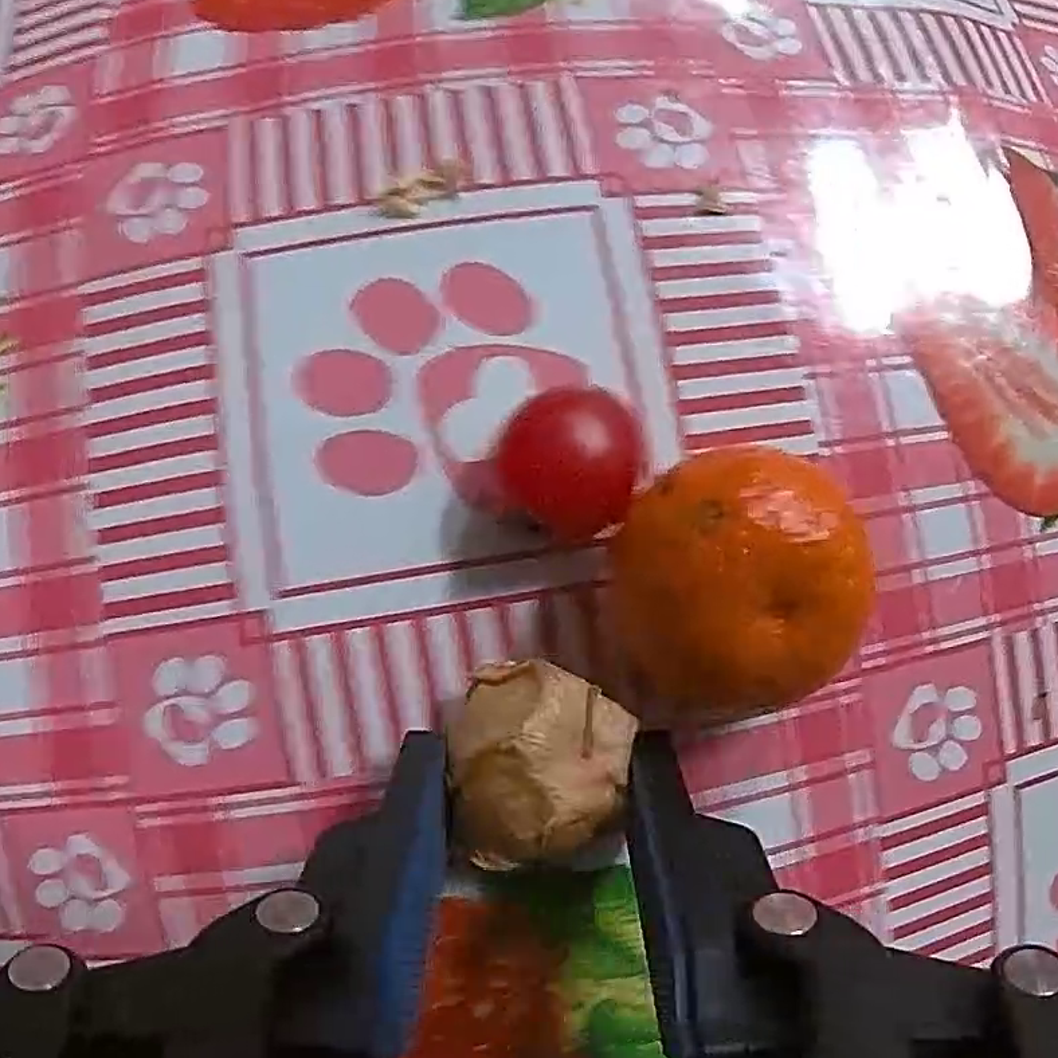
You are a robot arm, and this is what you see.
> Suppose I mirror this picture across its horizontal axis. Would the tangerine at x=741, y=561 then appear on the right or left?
Right
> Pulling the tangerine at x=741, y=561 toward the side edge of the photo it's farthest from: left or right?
Left
